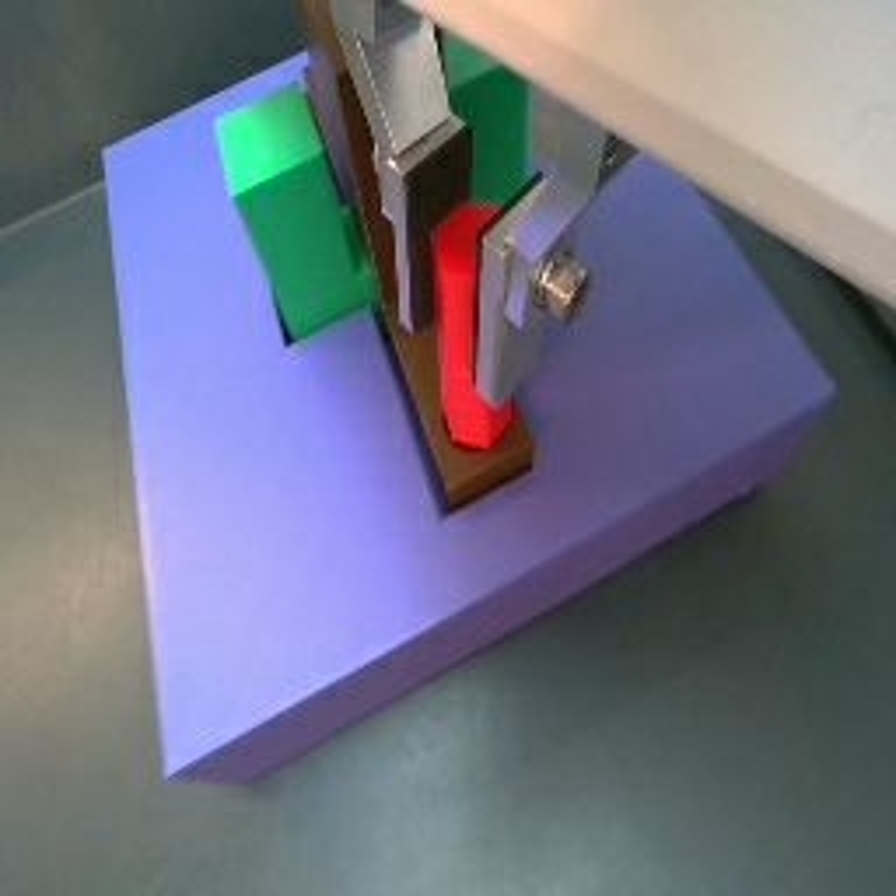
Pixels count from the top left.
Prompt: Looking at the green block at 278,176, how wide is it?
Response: approximately 0.028 metres

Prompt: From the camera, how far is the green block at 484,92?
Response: approximately 0.173 metres

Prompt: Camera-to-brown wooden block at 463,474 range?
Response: approximately 0.170 metres

